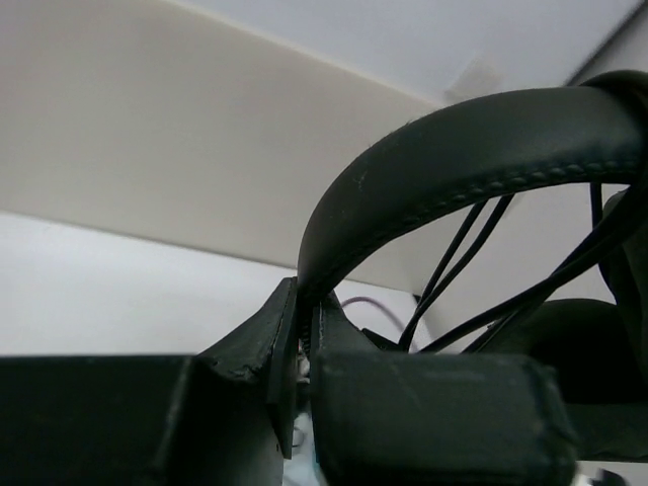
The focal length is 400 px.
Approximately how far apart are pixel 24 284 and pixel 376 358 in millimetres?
813

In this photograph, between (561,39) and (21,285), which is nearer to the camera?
(21,285)

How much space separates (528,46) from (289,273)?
0.699 metres

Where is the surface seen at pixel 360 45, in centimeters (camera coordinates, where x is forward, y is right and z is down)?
(66.4, 6.2, -33.9)

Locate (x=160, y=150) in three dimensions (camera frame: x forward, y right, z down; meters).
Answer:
(0.718, -0.297, -0.175)

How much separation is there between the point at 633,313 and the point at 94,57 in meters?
0.702

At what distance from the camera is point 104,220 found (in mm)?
813

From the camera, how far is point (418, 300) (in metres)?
1.214

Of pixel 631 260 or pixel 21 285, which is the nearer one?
pixel 631 260

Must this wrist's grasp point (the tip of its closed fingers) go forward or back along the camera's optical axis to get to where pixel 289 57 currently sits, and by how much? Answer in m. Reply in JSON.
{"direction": "forward", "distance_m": 0.486}

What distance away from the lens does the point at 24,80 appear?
59.3 cm

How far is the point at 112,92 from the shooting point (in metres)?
0.626

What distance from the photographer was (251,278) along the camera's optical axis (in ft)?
3.065

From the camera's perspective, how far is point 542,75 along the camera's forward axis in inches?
30.42

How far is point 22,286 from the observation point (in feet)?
2.172

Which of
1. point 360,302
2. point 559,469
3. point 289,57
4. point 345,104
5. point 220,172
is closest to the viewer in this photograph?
point 559,469

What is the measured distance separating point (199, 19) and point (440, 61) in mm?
416

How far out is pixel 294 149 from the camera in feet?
2.506

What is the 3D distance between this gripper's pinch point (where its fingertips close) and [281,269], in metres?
0.866

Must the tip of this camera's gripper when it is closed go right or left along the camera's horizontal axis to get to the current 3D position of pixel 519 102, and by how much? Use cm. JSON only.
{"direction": "right", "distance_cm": 5.0}

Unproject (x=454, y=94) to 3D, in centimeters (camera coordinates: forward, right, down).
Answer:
(76.8, 25.2, -29.5)

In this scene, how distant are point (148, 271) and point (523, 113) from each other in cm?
82.7

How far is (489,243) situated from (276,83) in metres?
0.741

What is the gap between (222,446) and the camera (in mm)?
51

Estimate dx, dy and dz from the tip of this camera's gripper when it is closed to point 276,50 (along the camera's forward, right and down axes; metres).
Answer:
(0.473, -0.068, -0.326)

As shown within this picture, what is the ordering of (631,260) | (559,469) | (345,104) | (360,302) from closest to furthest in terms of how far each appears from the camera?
1. (559,469)
2. (631,260)
3. (345,104)
4. (360,302)
